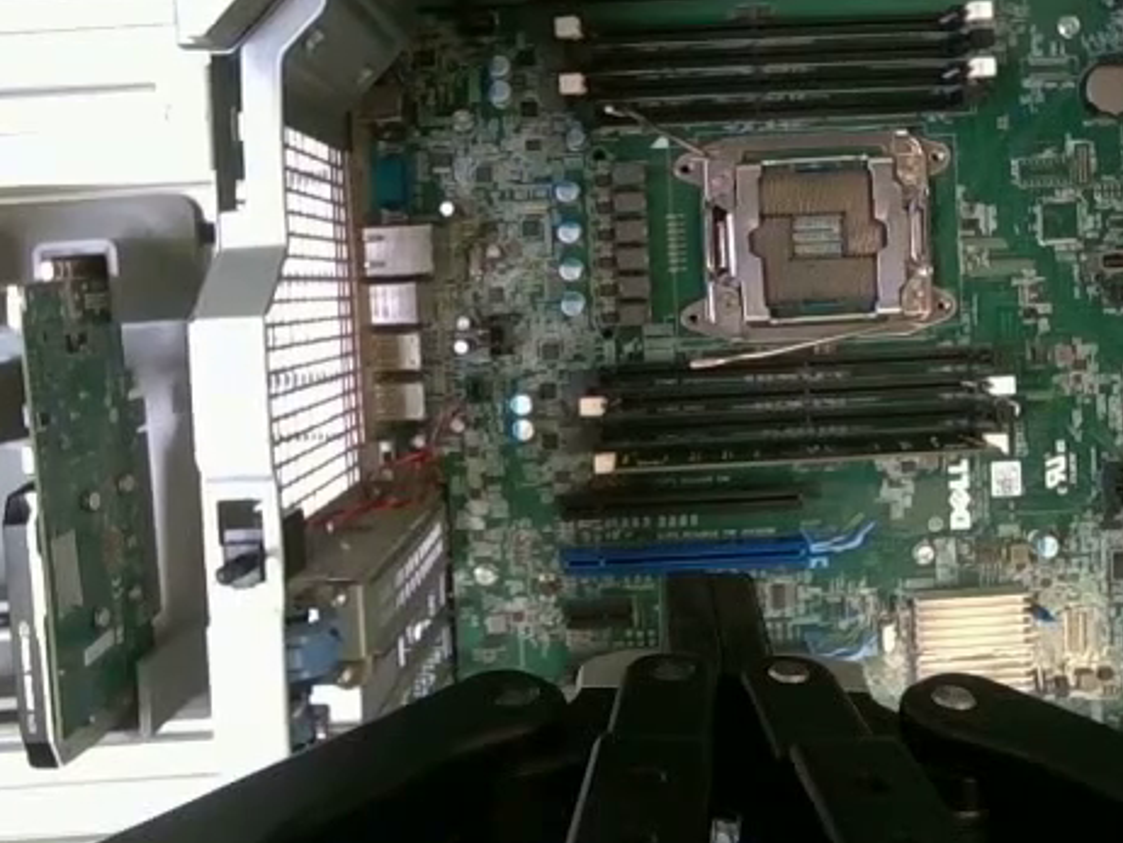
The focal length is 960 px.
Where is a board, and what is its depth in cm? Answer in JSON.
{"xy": [81, 525], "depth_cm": 31.5}
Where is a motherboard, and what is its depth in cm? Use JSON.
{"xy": [788, 290], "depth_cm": 35.3}
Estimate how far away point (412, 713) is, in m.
0.103
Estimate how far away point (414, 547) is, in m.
0.306
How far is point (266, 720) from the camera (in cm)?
20.8
